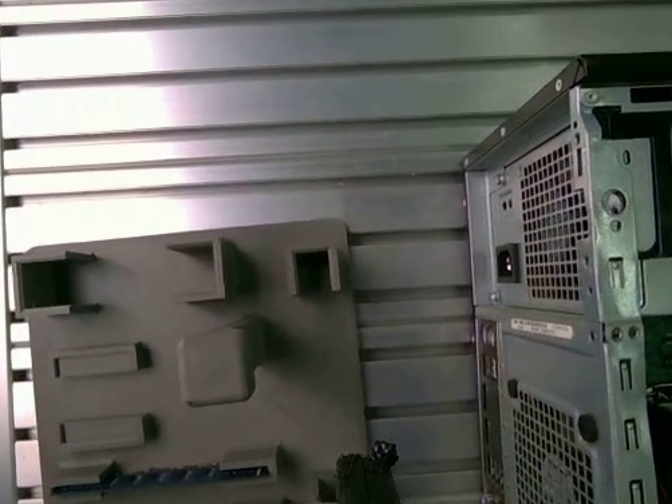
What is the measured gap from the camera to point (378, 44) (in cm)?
37.5

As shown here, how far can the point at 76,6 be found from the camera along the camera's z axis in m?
0.37

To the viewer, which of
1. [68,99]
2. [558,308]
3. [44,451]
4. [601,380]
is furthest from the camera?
[68,99]

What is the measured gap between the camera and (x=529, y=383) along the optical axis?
0.874 feet

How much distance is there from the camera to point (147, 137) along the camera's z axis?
1.203 ft

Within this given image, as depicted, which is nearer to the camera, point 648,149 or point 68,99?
point 648,149

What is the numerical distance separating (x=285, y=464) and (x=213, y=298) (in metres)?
0.12

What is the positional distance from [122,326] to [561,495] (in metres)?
0.28

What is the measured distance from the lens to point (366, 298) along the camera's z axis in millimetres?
365

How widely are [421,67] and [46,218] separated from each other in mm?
280

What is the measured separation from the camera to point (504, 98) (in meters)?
0.38

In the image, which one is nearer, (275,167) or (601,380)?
(601,380)

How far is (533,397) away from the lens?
0.857 ft

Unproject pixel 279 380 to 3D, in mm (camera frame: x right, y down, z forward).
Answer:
(-38, 86, 352)

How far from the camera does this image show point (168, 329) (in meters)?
0.35

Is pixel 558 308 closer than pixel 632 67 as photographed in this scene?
No

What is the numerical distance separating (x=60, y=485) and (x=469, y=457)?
10.44 inches

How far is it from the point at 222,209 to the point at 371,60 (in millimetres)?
146

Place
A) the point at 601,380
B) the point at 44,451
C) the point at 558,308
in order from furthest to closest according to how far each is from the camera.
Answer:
1. the point at 44,451
2. the point at 558,308
3. the point at 601,380

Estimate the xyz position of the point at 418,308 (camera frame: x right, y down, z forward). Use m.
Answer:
(0.056, 0.039, 0.365)

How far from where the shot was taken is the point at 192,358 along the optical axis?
215mm

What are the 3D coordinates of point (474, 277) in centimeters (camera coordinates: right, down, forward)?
(9.3, 1.7, 35.8)

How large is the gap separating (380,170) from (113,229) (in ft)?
0.62
